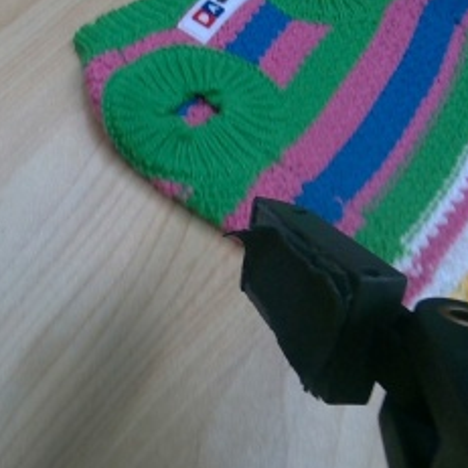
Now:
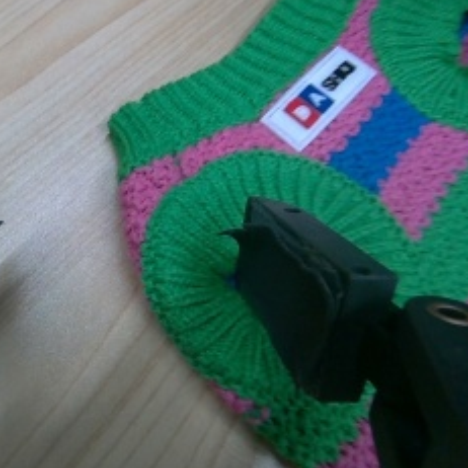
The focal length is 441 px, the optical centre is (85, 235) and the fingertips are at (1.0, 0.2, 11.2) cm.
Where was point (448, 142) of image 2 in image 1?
[305, 31]
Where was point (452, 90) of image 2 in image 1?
out of view
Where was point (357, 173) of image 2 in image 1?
[244, 53]
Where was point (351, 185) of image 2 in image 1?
[241, 61]
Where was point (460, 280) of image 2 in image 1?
[313, 109]
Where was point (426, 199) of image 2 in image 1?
[290, 65]
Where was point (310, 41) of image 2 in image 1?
out of view
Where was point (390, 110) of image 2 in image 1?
[264, 14]
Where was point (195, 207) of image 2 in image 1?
[135, 79]
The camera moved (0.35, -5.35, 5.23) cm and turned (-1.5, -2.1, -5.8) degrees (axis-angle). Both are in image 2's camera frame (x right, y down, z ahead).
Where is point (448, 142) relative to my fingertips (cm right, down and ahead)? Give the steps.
Same point in image 1: (305, 31)
Lens distortion: small
Corrected for the turn = (305, 31) rotated by (1.5, 2.1, 5.8) degrees = (349, 38)
Parallax in y = 38 - 142 = -104 px
Pixels from centre = 38 - 235 = -197 px
Depth = (focal length · move down - pixels from centre · move ahead) / parallax = (441 · (-5.35) - (-197) · 5.23) / (-104) = (-2359.35 - (-1030.31)) / (-104) = -1329.04 / (-104) = 12.8 cm
Right of the camera ≈ 10.7 cm
Down from the camera ≈ -2.7 cm
Offset = (right, down, depth) - fingertips = (10.7, -2.7, 12.8) - (1.0, 0.2, 11.2) = (9.7, -2.9, 1.6) cm
Between the fingers? no
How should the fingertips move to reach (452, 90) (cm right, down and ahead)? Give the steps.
Same point in image 1: out of view, so can't triangulate
Depth ≈ 12.8 cm
Right of the camera ≈ 10.8 cm
Down from the camera ≈ -4.3 cm
Offset = (right, down, depth) - fingertips = (10.8, -4.3, 12.8) - (1.0, 0.2, 11.2) = (9.8, -4.5, 1.6) cm
Between the fingers? no
